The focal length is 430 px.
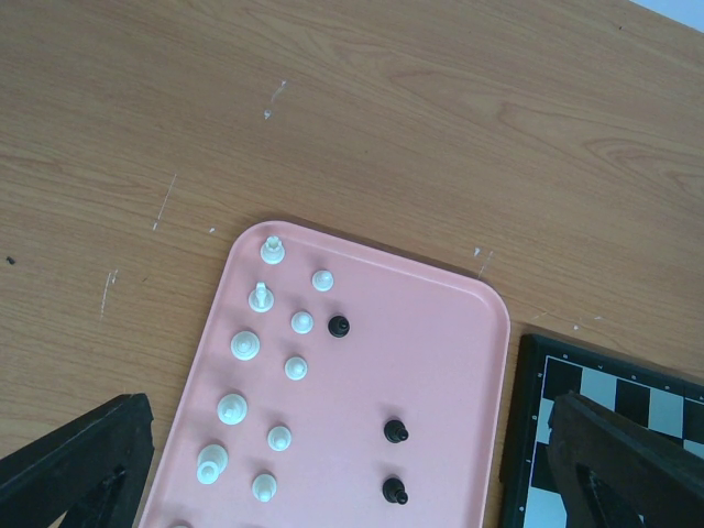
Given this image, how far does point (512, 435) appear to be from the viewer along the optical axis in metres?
0.322

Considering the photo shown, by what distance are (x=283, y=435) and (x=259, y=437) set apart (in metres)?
0.016

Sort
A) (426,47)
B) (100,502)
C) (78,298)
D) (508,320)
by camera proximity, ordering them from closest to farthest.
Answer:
(100,502) → (78,298) → (508,320) → (426,47)

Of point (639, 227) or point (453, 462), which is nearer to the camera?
point (453, 462)

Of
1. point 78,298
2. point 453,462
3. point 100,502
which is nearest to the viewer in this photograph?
point 100,502

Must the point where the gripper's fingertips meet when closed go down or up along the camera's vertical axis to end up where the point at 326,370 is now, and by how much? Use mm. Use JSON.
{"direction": "down", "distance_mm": 40}

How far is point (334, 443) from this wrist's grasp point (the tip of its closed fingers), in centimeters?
22.2

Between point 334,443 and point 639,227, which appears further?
point 639,227

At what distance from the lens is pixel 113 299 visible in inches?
11.54

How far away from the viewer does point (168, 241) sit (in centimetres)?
31.0

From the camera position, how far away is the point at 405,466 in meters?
0.304

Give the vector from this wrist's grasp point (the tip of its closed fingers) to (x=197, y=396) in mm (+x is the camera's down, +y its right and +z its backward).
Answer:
(53, -101, -191)

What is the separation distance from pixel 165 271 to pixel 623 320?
0.378 m

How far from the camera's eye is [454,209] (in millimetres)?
363

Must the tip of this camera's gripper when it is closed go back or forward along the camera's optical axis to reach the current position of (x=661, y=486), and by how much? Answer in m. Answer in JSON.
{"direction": "back", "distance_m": 0.034}

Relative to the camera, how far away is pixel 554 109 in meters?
0.411

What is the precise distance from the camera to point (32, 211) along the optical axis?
0.295 m

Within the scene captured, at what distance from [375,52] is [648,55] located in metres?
0.307

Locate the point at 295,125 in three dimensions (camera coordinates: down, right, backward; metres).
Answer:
(-0.115, -0.043, -0.351)

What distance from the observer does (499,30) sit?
0.420 m

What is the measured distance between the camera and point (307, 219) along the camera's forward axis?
0.335 m

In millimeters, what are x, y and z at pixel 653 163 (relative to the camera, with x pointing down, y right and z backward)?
(-102, 303, -421)

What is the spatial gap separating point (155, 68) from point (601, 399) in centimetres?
43.7

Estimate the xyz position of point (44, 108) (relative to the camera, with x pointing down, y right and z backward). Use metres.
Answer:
(-0.116, -0.223, -0.313)

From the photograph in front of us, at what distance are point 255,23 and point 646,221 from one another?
39.8 centimetres

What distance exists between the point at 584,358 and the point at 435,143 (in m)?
0.214

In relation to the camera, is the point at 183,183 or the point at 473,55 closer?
the point at 183,183
